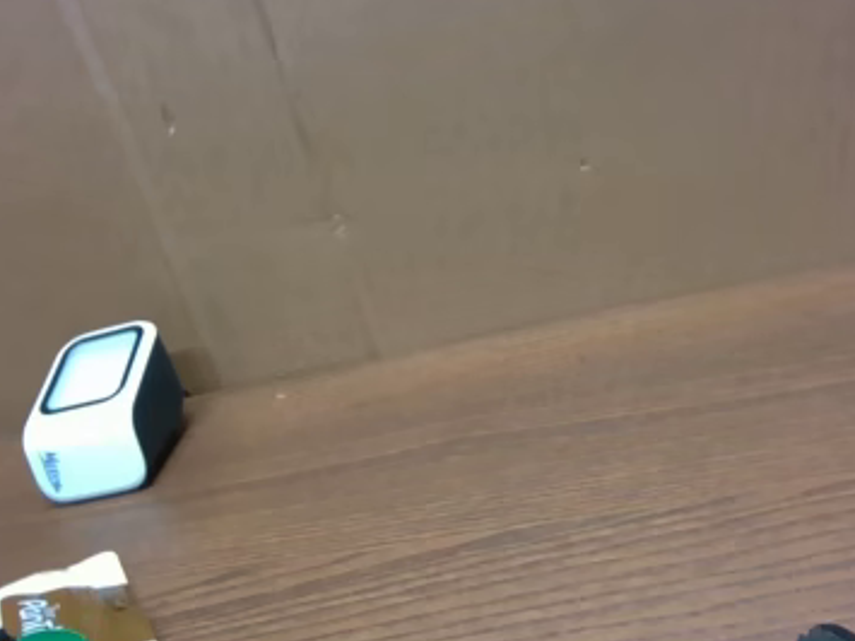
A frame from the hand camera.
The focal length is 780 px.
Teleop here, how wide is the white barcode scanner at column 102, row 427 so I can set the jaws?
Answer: 117 millimetres
